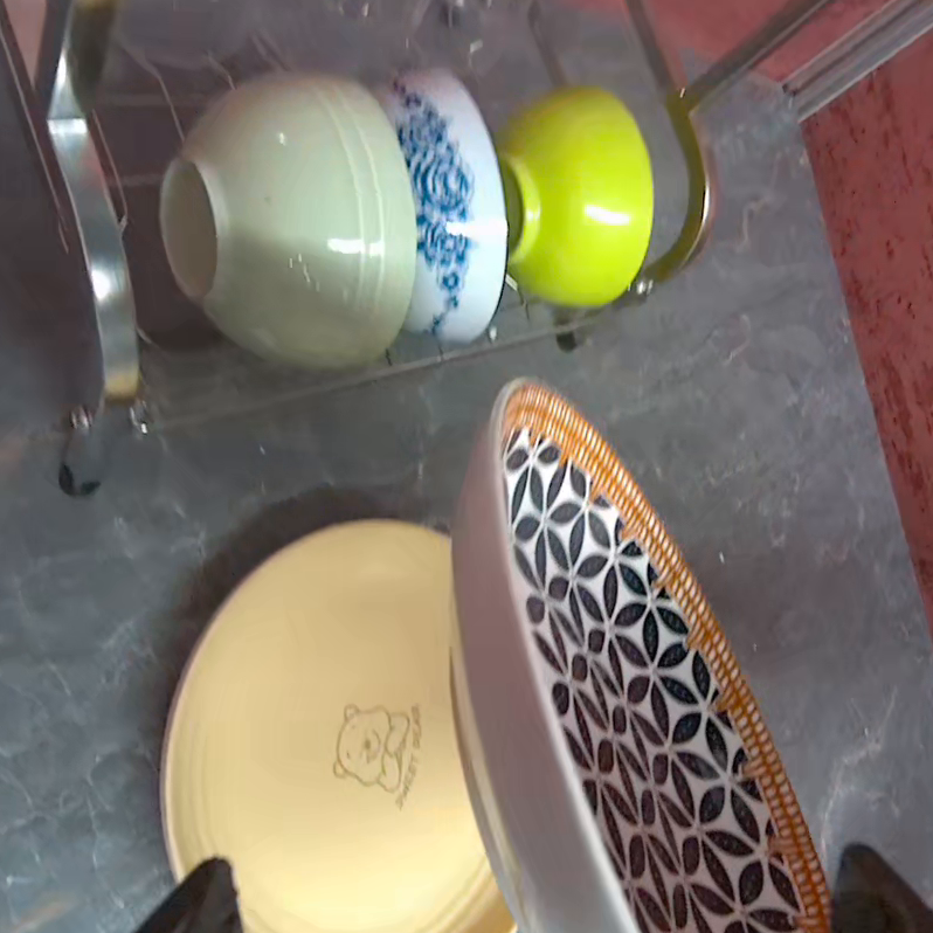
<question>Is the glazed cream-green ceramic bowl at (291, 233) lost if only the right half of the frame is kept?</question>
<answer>yes</answer>
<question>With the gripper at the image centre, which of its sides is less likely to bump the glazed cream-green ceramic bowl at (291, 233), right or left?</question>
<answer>right</answer>
